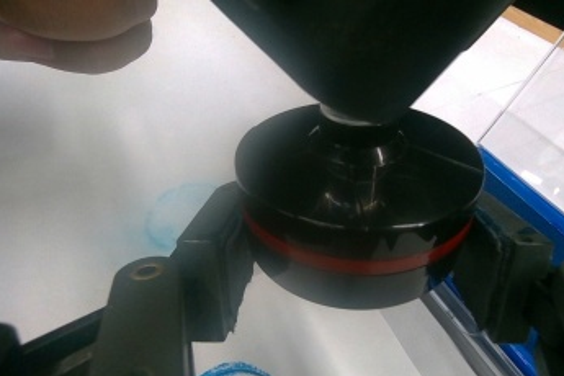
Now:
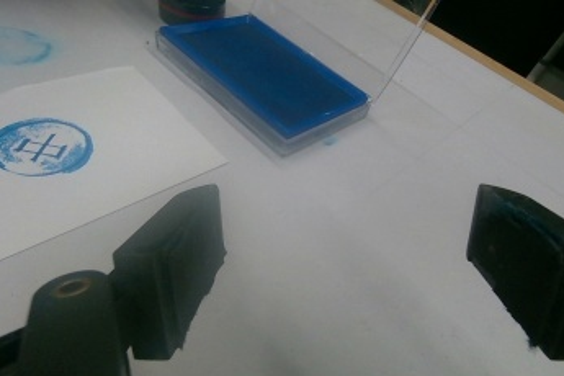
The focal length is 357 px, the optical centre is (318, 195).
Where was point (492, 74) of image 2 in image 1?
out of view
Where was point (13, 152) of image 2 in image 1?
out of view
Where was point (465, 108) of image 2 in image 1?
out of view
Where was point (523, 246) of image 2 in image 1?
on the gripper
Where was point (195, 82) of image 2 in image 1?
hidden
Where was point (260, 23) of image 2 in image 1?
[494, 162]
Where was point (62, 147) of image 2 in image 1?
out of view
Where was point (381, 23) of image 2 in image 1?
out of view
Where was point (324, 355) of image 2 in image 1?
out of view
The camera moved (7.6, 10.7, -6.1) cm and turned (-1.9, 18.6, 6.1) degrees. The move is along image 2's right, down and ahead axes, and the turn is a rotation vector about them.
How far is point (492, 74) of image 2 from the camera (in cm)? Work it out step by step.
Match in image 1: out of view, so can't triangulate
Depth by eye ≈ 39.0 cm
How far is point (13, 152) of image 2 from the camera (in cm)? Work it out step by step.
Match in image 1: out of view, so can't triangulate
Depth by eye ≈ 16.8 cm
